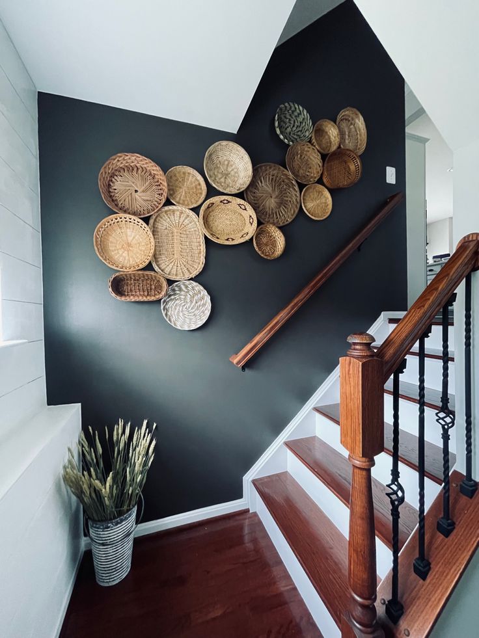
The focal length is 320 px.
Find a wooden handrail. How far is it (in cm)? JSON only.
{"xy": [313, 285], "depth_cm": 191.6}
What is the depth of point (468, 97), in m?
1.11
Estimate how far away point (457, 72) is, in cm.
108.8
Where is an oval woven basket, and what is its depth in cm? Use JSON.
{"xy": [177, 243], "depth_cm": 171.9}
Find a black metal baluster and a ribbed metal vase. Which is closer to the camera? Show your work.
Black metal baluster: at (396, 505), depth ≈ 101.2 cm
Ribbed metal vase: at (112, 547), depth ≈ 145.7 cm
Compare the depths: 101.2 < 145.7
Closer: black metal baluster
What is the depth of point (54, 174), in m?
1.59
